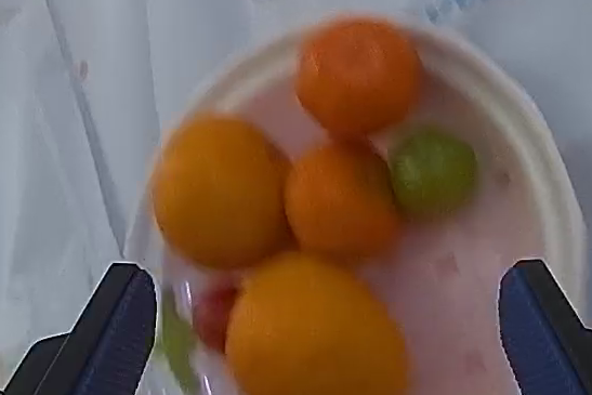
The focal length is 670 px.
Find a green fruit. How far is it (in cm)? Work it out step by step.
Pixel: (434, 168)
Edge pixels: (433, 127), (433, 218)
Apparent size = 218 - 127 = 91 px
Actual size ≈ 3.1 cm
Distance = focal length * actual size / apparent size = 670 * 3.1 / 91 = 22.8 cm
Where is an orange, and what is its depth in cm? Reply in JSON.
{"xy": [313, 343], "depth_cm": 19.3}
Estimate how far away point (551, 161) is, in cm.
19.3
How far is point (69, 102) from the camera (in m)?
0.348
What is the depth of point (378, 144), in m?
0.231
